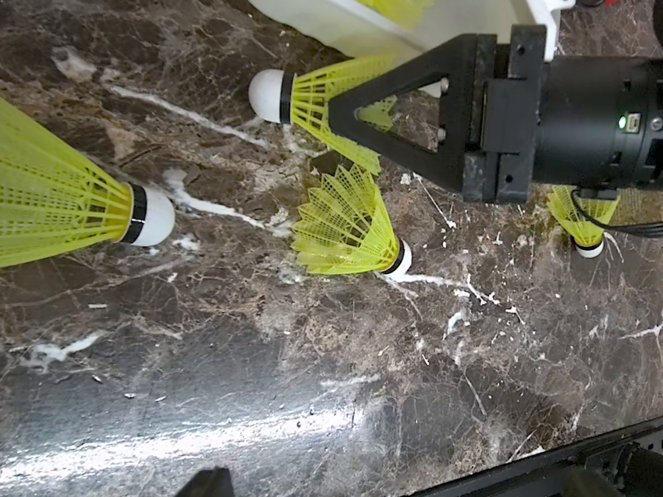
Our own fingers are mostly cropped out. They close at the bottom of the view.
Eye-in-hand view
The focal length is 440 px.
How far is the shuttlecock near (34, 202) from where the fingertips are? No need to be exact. 6 inches
